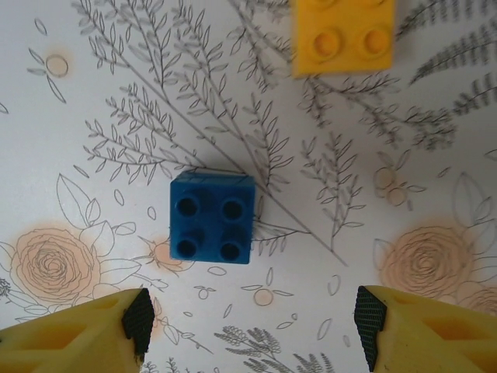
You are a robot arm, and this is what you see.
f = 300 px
(1) From the camera's perspective, does the hand sit right or left of the blue brick at (212,217)?
(a) left
(b) right
Solution: b
(2) For a robot that picked up the blue brick at (212,217), which way would it carry it to reach the orange-yellow brick at (342,34), left or right in the frame?
(a) right
(b) left
Solution: a
(3) Does a forward translation of 7 cm carry the gripper's fingertips past the point level with the orange-yellow brick at (342,34)?
(a) Yes
(b) No
Solution: a
(4) Is it true that advancing the gripper 4 cm would make its fingertips overshoot the blue brick at (212,217)?
(a) Yes
(b) No
Solution: a
(5) Should the orange-yellow brick at (342,34) go down or up in the frame in order to reach the blue brick at (212,217)?
(a) up
(b) down
Solution: b
